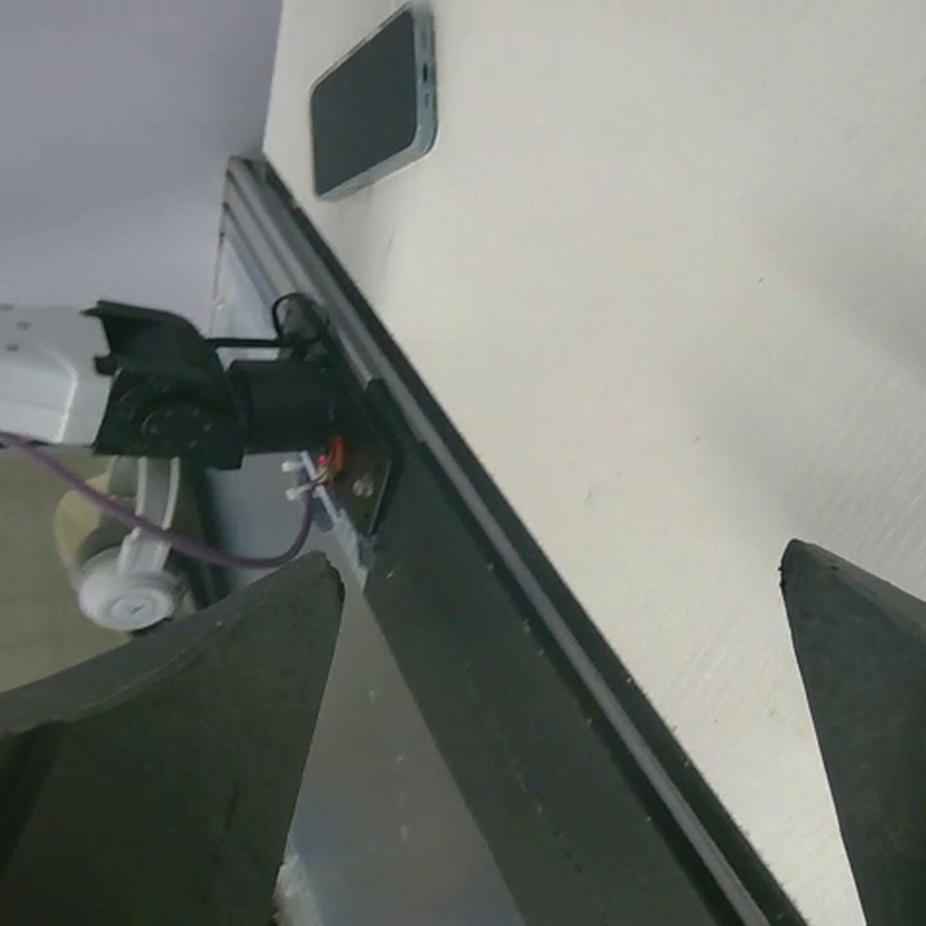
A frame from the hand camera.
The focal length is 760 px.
Q: Check whether the phone @ [375, 101] lies right of the TCP. Reply YES or NO.
A: NO
Q: Guess how far the phone @ [375, 101] is from the lens. Roughly is fine.
A: It's about 422 mm away.
